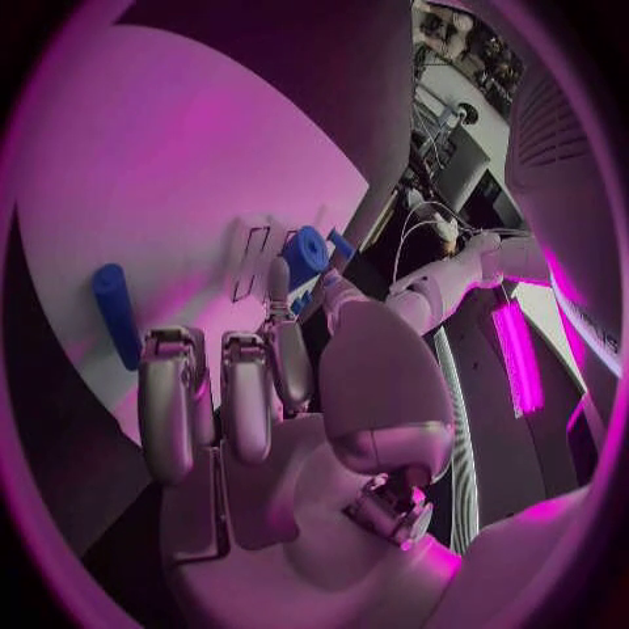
What distance separates the surface at (x=209, y=336) from the camera (centimetres)? Round it. 15
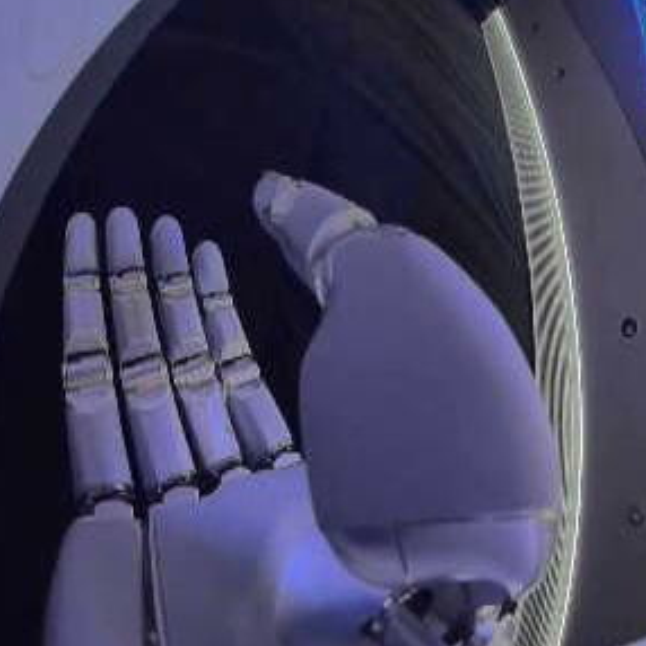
What distance separates the surface at (x=516, y=82) from the camera (centimetres)? Round it. 175
